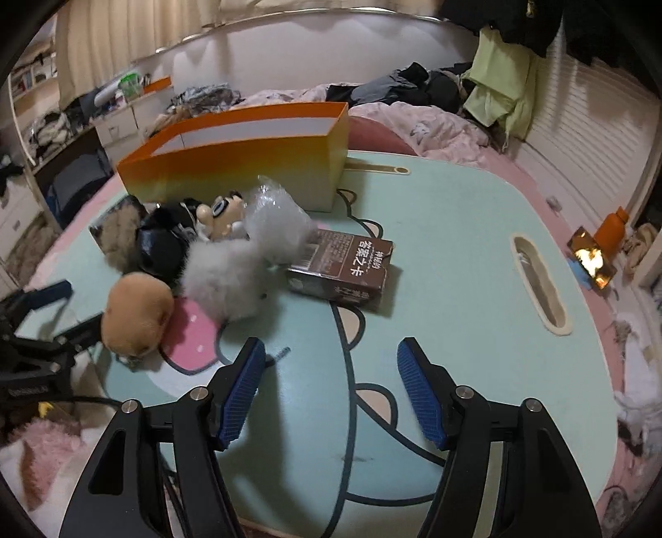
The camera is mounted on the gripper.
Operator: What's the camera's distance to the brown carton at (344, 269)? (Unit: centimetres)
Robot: ~13.6 centimetres
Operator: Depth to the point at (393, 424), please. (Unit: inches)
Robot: ~4.0 inches
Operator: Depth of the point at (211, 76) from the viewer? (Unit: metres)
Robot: ~1.035 metres
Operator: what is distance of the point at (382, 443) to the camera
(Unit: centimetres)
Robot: ~9.6 centimetres
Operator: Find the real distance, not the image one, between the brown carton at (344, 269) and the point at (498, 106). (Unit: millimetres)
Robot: ~1071 millimetres
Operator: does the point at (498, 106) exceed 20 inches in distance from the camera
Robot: yes
